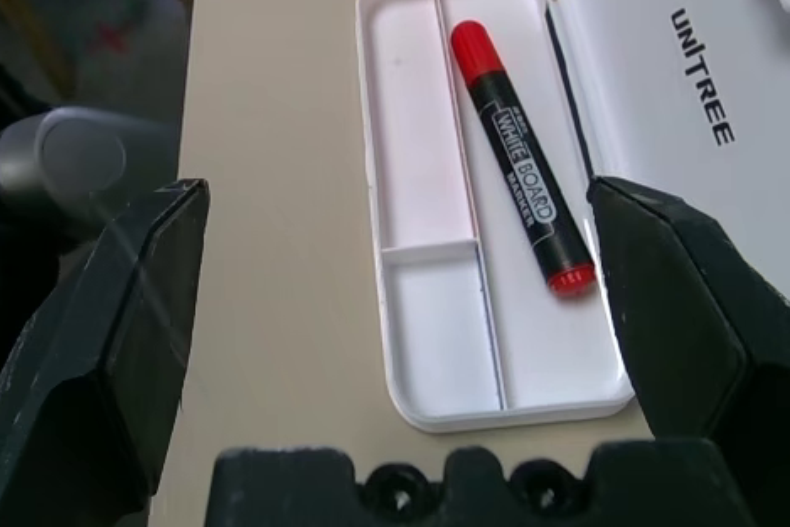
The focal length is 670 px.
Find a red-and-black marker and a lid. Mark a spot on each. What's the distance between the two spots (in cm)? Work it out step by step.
Red-and-black marker: pixel (558, 248), depth: about 23.6 cm
Lid: pixel (716, 90), depth: about 21.1 cm
Difference in the image plane: about 6.9 cm
Depth difference = 23.6 - 21.1 = 2.5 cm
Straight-line distance = sqrt(difference in the image plane^2 + depth difference^2) = sqrt(6.9^2 + 2.5^2) = 7.3 cm
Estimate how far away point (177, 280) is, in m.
0.103
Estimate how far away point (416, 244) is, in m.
0.255
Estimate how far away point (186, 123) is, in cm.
30.3
